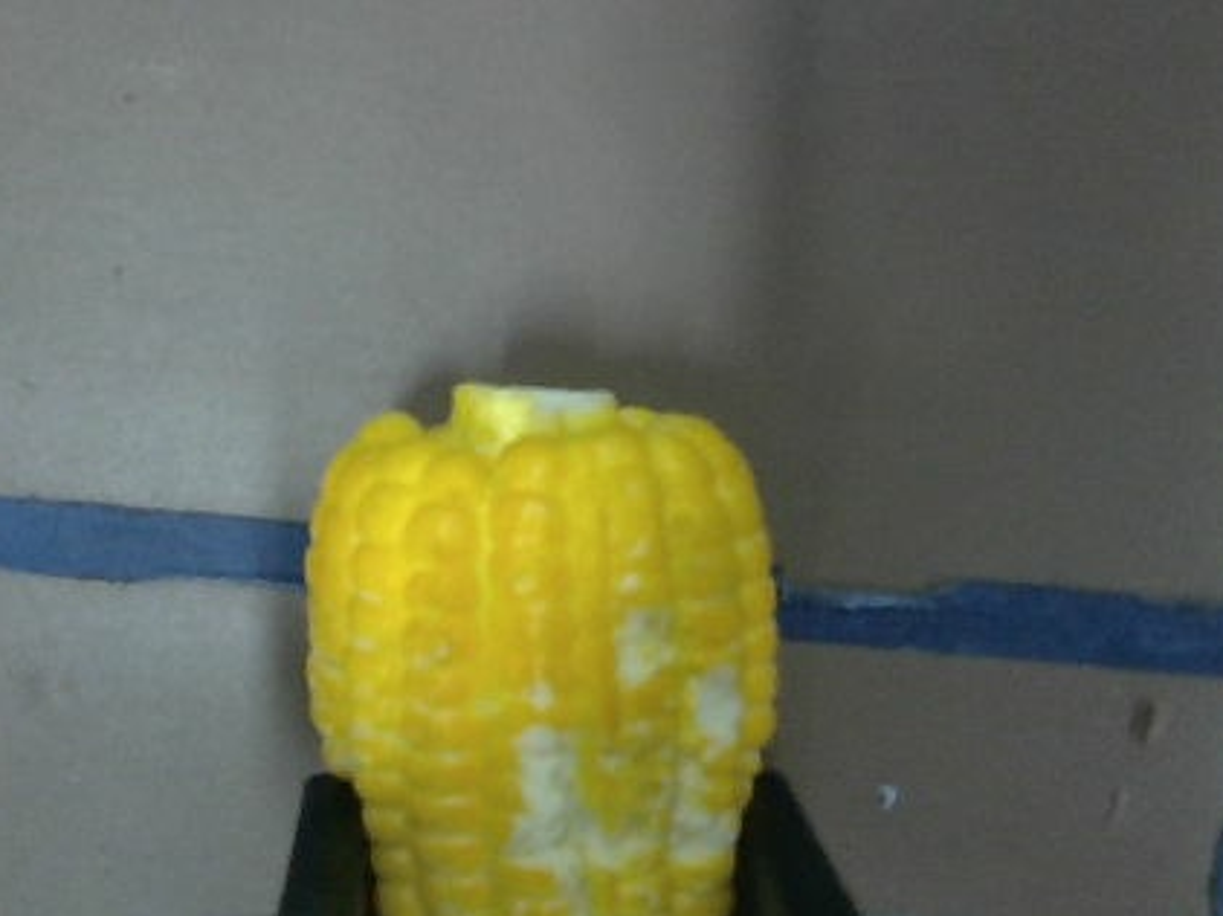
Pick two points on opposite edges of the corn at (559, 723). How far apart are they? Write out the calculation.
True size: about 4.6 cm
Edge pixels: (314, 723), (775, 723)
Apparent size = 775 - 314 = 461 px
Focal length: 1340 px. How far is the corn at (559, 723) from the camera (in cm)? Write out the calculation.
Distance from the camera = focal length * true size / apparent size = 1340 * 4.6 / 461 = 13.4 cm
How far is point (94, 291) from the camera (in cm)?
17.1
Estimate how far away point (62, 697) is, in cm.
17.7
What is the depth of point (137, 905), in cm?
17.9
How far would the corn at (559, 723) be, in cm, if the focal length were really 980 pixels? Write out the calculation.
Distance from the camera = focal length * true size / apparent size = 980 * 4.6 / 461 = 9.8 cm
